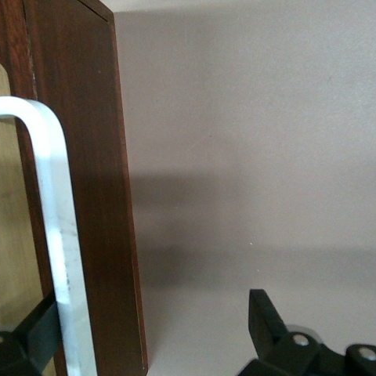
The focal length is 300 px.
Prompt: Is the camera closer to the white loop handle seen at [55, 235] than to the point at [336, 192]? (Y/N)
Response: Y.

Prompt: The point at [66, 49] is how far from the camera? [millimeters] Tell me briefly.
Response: Estimated at 193mm.

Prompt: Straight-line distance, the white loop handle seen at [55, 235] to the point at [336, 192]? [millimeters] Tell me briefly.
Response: 212mm or so.

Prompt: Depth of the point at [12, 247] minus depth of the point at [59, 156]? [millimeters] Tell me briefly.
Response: The point at [12, 247] is farther by 23mm.

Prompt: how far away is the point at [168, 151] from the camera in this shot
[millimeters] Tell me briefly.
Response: Depth: 270mm.

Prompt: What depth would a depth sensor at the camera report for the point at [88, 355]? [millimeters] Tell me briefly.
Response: Approximately 135mm.

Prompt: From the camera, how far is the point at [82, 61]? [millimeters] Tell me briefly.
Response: The depth is 212mm.

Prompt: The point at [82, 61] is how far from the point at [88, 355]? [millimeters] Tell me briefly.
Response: 185mm or so.

